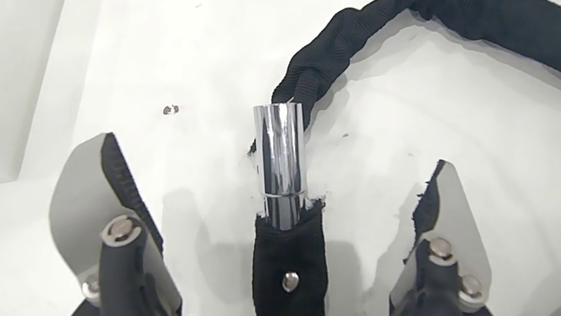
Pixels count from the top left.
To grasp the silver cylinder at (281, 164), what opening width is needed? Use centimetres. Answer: 1.8 centimetres
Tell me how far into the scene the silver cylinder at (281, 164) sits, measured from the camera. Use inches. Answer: 4.6 inches
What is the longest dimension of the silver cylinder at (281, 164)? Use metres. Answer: 0.045 metres
